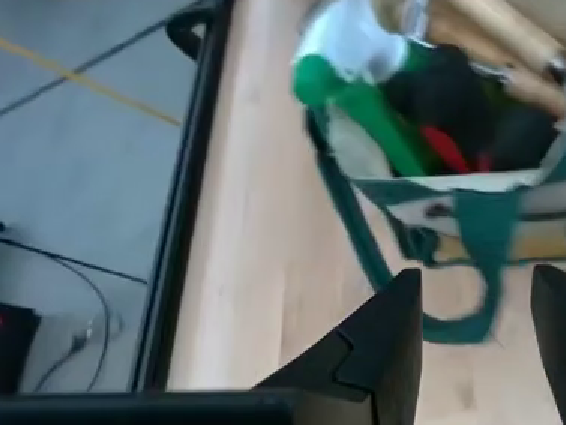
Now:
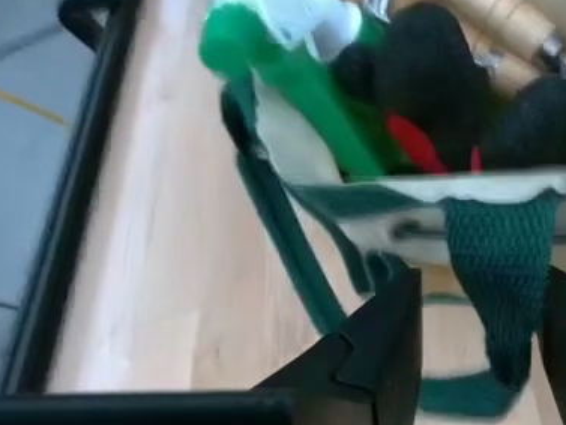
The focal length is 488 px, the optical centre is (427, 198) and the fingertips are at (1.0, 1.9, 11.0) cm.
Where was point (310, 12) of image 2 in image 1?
[366, 50]
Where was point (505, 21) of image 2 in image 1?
[520, 43]
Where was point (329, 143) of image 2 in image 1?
[381, 145]
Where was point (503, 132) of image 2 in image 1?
[503, 139]
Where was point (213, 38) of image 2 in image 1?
[301, 80]
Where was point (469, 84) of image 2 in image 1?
[480, 102]
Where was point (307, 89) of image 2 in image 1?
[365, 108]
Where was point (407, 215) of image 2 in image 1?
[434, 200]
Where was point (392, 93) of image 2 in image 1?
[425, 111]
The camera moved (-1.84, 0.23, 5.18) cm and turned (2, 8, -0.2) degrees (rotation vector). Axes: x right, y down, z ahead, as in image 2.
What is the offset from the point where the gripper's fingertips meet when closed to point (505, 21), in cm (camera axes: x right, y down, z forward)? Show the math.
Match in image 1: (520, 43)
Lens distortion: small
Without the rotation = (520, 43) rotated by (-2, -8, 0.2) degrees = (451, 64)
Parallax in x = 451 - 505 = -54 px
Pixels from centre = 451 - 427 = 24 px
Depth = (focal length * move right - pixels from centre * move ahead) / parallax = (488 * (-1.84) - 24 * 5.18) / (-54) = (-897.92 - 124.32) / (-54) = -1022.24 / (-54) = 18.9 cm
Right of the camera = (x - centre x) * depth / focal length = (505 - 427) * 18.9 / 488 = 3.0 cm
Down from the camera = (y - centre y) * depth / focal length = (21 - 198) * 18.9 / 488 = -6.9 cm
From the fingertips = (right, down, depth) - fingertips = (3.0, -6.9, 18.9) - (1.0, 1.9, 11.0) = (2.0, -8.8, 7.9) cm
Would the fingertips close on that exact spot? no
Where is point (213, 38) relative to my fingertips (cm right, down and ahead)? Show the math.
Match in image 1: (301, 80)
Lens distortion: small
Without the rotation = (301, 80) rotated by (-2, -8, 0.2) degrees = (227, 92)
Parallax in y = 92 - 38 = 54 px
Pixels from centre = 92 - 198 = -106 px
Depth = (focal length * move down - pixels from centre * move ahead) / parallax = (488 * 0.23 - (-106) * 5.18) / 54 = (112.24 - (-549.08)) / 54 = 661.32 / 54 = 12.2 cm
Right of the camera = (x - centre x) * depth / focal length = (213 - 427) * 12.2 / 488 = -5.3 cm
Down from the camera = (y - centre y) * depth / focal length = (38 - 198) * 12.2 / 488 = -4.0 cm
From the fingertips = (right, down, depth) - fingertips = (-5.3, -4.0, 12.2) - (1.0, 1.9, 11.0) = (-6.3, -5.9, 1.2) cm
Would the fingertips close on that exact spot? no
